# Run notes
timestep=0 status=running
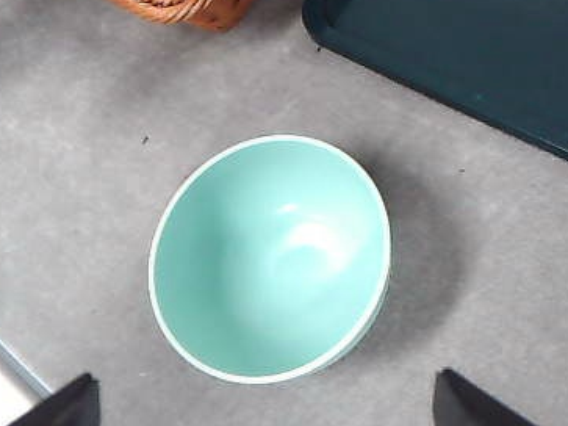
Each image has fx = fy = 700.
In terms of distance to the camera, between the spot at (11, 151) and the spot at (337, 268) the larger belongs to the spot at (11, 151).
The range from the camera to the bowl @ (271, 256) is 38 centimeters.
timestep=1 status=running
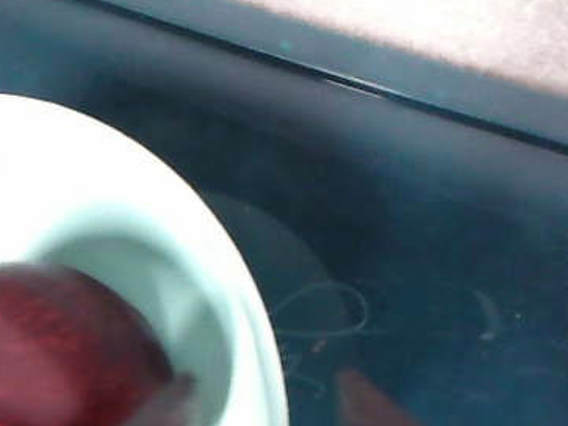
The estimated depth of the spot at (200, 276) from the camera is 13 centimeters.
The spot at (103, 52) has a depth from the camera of 18 centimeters.
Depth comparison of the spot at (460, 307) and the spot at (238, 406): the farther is the spot at (460, 307).
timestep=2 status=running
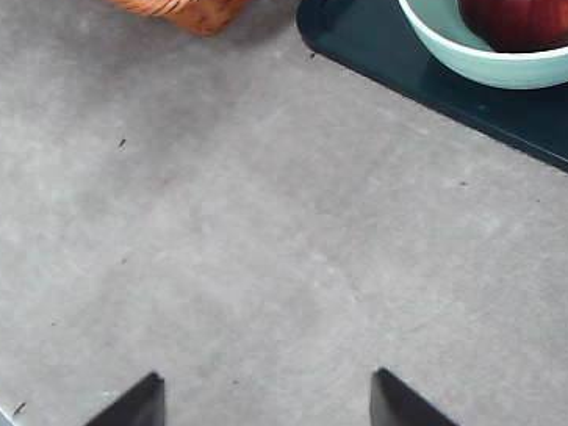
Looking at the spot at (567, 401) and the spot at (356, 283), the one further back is the spot at (356, 283).
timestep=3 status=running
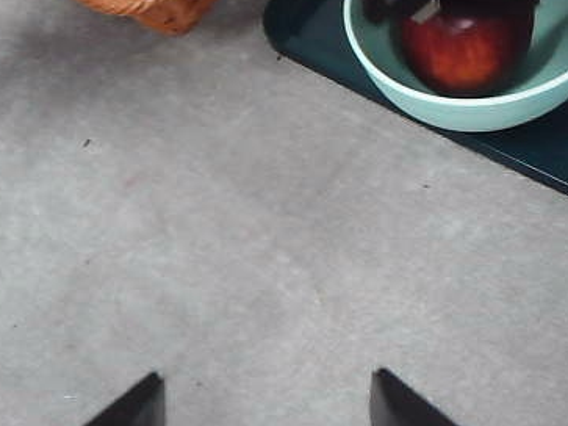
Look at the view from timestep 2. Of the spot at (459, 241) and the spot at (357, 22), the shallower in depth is the spot at (459, 241).
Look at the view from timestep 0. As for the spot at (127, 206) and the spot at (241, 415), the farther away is the spot at (127, 206).
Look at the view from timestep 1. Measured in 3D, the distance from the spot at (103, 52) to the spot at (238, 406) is 10 centimeters.
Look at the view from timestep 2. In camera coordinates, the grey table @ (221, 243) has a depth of 36 centimeters.
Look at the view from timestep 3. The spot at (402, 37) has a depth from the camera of 33 centimeters.
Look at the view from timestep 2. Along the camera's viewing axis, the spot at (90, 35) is 46 centimeters out.
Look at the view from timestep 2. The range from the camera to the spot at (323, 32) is 40 centimeters.
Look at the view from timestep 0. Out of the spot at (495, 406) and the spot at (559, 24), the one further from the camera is the spot at (559, 24).
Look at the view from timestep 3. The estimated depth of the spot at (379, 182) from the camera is 35 centimeters.
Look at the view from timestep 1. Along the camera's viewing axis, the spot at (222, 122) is 17 centimeters out.
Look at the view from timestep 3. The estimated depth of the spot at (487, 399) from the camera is 29 centimeters.
